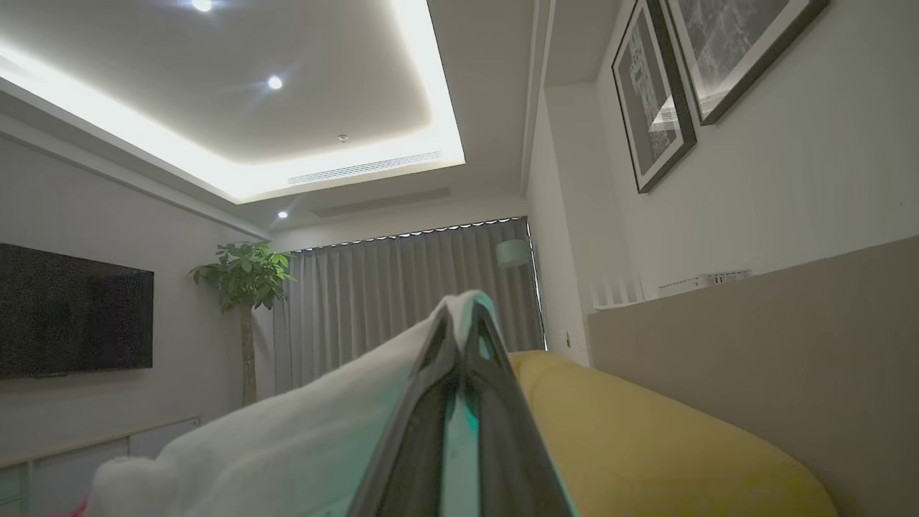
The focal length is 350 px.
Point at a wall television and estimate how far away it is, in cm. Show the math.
Pixel: (72, 309)
Edges: (77, 257), (77, 373)
Span in the image = 373 - 257 = 116 px
True span ≈ 71.5 cm
Distance from the camera = focal length × true span / span in the image = 350 × 71.5 / 116 = 215.7 cm
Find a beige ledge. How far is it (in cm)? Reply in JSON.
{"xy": [754, 344], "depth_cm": 53.8}
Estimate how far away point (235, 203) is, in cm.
340.6
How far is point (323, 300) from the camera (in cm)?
409.3
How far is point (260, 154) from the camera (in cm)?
298.7
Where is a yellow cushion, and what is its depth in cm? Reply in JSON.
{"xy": [646, 446], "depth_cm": 47.5}
